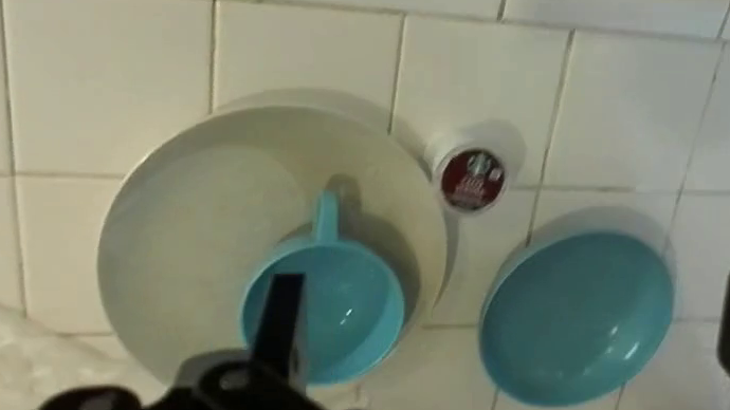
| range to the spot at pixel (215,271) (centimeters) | 50.0 |
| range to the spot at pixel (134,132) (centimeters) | 45.9 |
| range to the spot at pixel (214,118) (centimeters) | 44.0 |
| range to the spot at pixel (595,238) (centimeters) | 54.7 |
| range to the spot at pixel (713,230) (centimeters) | 58.6 |
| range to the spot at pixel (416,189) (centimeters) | 49.2 |
